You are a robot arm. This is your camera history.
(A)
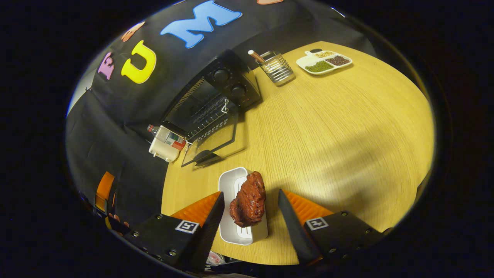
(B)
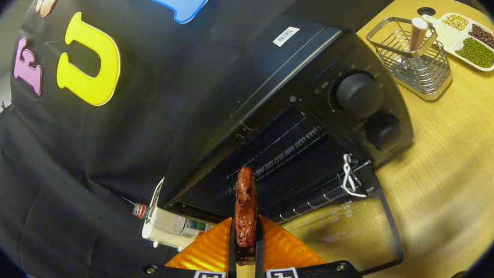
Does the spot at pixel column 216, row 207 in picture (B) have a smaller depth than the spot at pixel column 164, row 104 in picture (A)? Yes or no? Yes
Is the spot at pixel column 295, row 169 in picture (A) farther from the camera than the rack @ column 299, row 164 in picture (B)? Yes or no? No
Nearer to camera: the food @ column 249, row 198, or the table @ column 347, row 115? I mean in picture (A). The food
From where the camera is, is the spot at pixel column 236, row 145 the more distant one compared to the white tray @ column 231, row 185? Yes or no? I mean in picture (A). Yes
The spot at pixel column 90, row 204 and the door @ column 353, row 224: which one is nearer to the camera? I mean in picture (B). The door @ column 353, row 224
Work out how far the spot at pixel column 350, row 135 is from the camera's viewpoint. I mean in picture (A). Around 140 millimeters
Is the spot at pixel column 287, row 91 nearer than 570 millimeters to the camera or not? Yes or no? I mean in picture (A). Yes
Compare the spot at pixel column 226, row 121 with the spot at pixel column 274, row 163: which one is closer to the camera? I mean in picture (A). The spot at pixel column 274, row 163
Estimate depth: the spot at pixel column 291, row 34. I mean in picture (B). Around 161 millimeters
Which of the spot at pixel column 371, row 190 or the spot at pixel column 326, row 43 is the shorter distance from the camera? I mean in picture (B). The spot at pixel column 326, row 43
